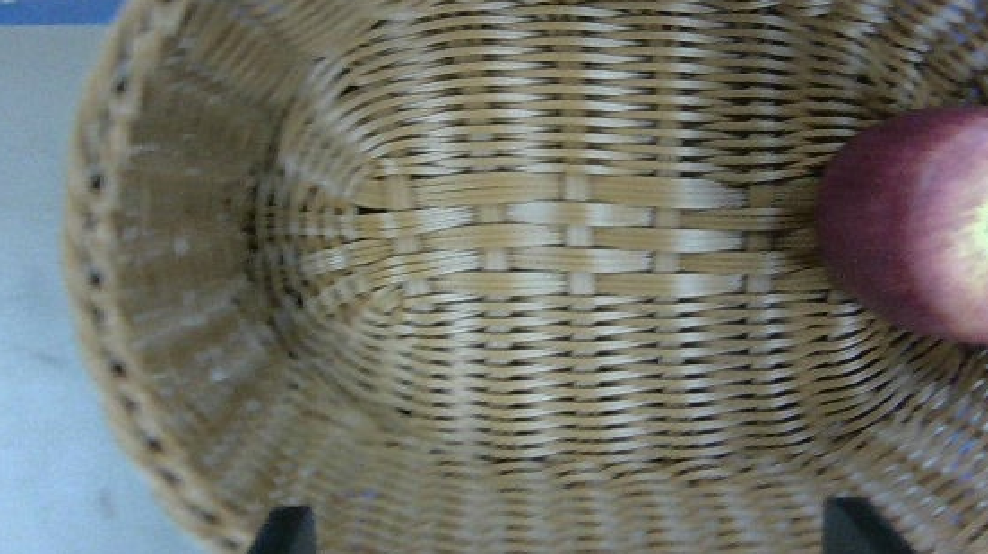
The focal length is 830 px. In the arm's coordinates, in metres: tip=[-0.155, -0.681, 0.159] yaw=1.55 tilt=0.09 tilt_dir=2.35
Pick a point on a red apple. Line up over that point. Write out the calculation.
Red apple: at (947, 201)
Where the gripper would land: (512, 361)
Gap right in the image ≈ 0.123 m
Gap up in the image ≈ 0.056 m
Image right, in the arm's axes = (cos(yaw), sin(yaw)) = (cos(1.55), sin(1.55)) = (0.021, 1.000)
Image up, in the arm's axes = (-sin(yaw), cos(yaw)) = (-1.000, 0.021)
Move = gap right * image right + gap up * image up = 0.123 * (0.021, 1.000) + 0.056 * (-1.000, 0.021) = (-0.053, 0.124) m
New position = tip + move = (-0.155, -0.681) + (-0.053, 0.124) = (-0.208, -0.557) m
Length of the move = sqrt((-0.053)^2 + 0.124^2) = 0.135 m
Lined up before the move (within 0.02 m)? 0.135 >= 0.02, so no
